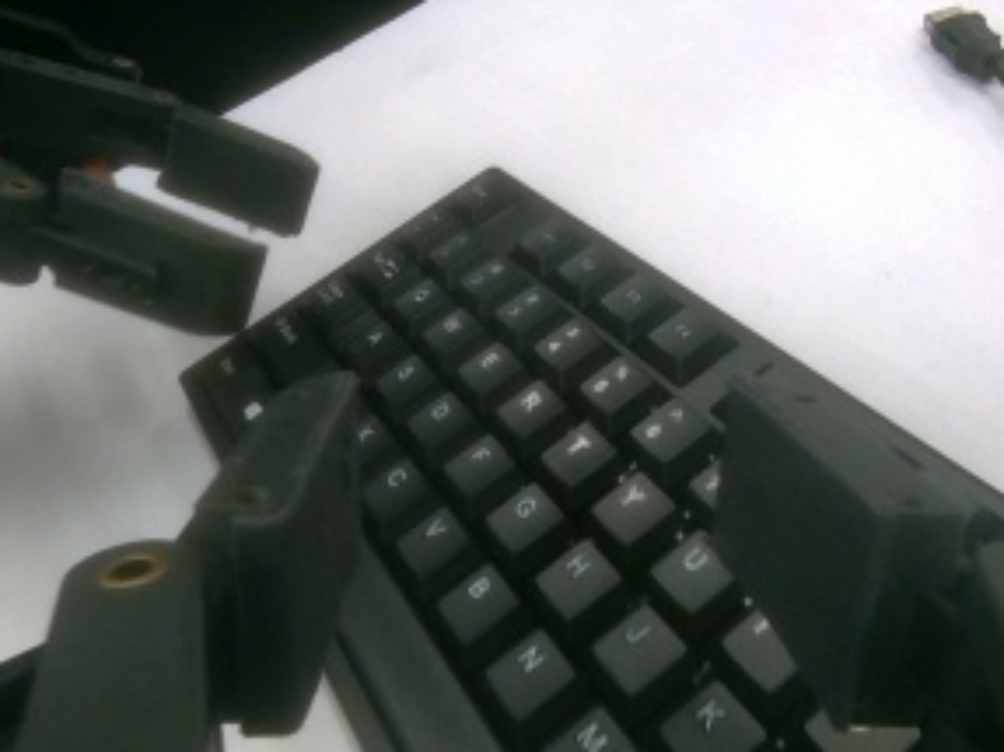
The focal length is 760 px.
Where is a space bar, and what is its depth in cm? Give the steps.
Location: (414, 715)
Edge pixels: (354, 729), (449, 669)
Apparent size = √((449 − 354)² + (729 − 669)²) = 112 px
Physical size ≈ 2.4 cm
Distance from the camera = focal length × physical size / apparent size = 760 × 2.4 / 112 = 16.3 cm
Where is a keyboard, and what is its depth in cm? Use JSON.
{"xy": [561, 662], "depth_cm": 14.5}
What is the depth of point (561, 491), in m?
0.171
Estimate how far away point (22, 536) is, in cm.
23.3
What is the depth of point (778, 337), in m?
0.207
